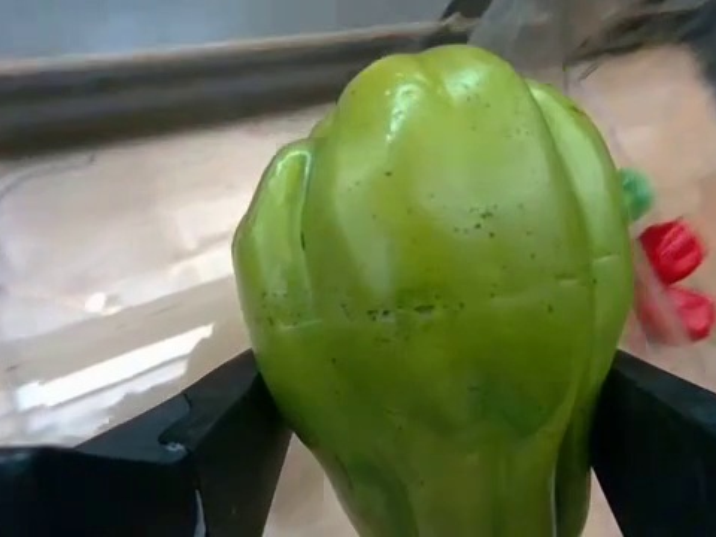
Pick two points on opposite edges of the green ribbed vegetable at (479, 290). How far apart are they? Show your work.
Actual size ~ 6.6 cm
Opposite edges: (239, 290), (631, 290)
Apparent size = 631 - 239 = 392 px
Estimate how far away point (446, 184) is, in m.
0.071
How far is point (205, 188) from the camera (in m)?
0.190
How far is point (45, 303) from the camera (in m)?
0.156
